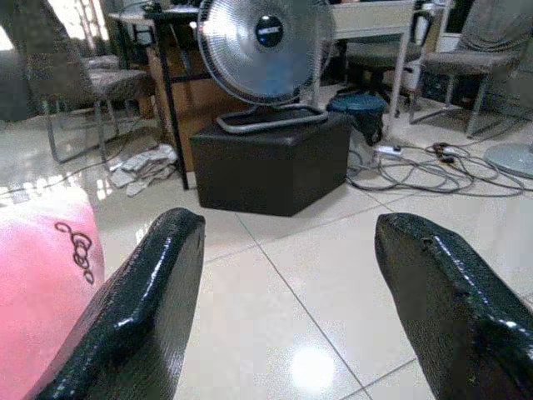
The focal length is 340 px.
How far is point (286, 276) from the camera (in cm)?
94.7
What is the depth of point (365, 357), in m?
0.75
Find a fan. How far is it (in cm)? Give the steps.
Pixel: (265, 49)
Edges: (207, 67), (325, 67)
Apparent span = 325 − 207 = 118 px
Real span ≈ 39.1 cm
Distance from the camera = focal length × real span ÷ apparent span = 340 × 39.1 ÷ 118 = 112.7 cm
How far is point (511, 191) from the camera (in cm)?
124.6
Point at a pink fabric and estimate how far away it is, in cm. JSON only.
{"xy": [51, 254], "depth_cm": 27.8}
